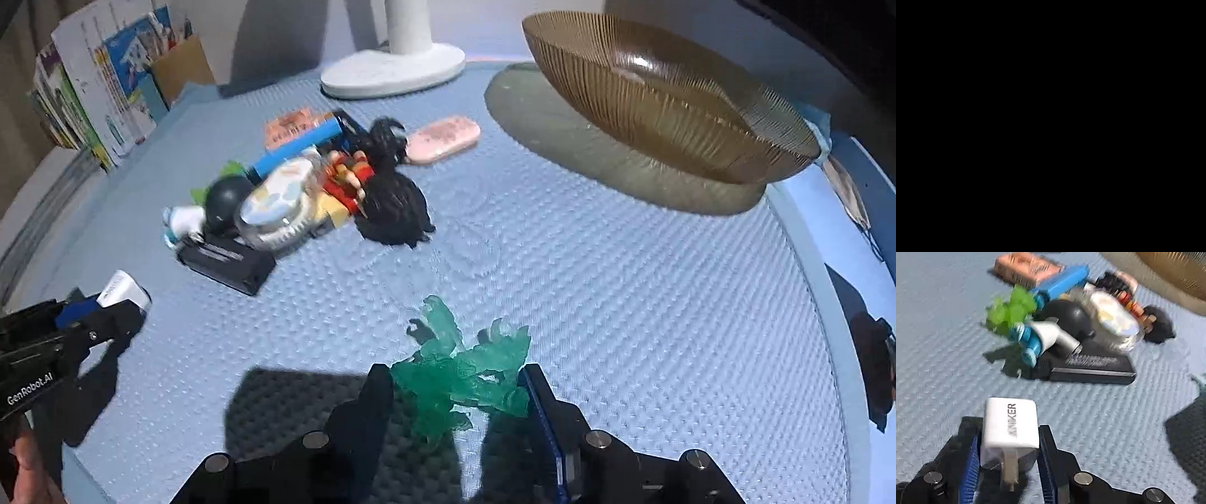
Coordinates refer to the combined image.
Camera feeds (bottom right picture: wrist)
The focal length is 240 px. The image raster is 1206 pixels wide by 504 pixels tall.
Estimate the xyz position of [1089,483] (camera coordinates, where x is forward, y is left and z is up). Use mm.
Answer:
(79, -15, -37)

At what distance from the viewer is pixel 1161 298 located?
0.307m

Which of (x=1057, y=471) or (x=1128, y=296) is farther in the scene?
(x=1128, y=296)

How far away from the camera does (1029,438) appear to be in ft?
0.340

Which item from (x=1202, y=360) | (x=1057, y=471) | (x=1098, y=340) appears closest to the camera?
(x=1057, y=471)

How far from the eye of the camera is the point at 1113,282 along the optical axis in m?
0.233

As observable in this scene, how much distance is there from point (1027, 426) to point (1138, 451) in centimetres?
8.7

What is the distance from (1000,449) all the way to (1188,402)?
17.6 centimetres

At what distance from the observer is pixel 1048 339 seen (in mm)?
152

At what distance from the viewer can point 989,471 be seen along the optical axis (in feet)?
0.393

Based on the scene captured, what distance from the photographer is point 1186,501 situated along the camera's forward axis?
13.6 cm

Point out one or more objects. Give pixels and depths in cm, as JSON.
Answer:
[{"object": "white Anker wall charger", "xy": [1009, 434], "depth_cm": 10.2}]

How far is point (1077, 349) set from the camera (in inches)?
6.76

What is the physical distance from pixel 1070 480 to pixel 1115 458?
2.82 inches

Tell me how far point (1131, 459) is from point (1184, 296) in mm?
324

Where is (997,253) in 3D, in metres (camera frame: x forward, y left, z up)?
(0.262, 0.060, 0.152)

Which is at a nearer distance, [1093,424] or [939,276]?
[1093,424]

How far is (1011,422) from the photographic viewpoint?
107 millimetres
